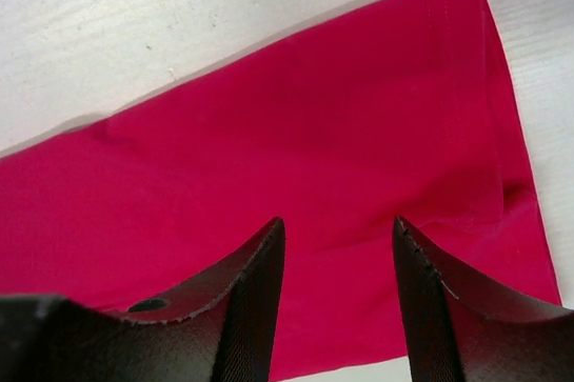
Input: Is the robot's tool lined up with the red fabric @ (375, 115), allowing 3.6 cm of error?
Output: yes
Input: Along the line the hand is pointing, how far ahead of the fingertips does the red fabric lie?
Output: 7.2 cm
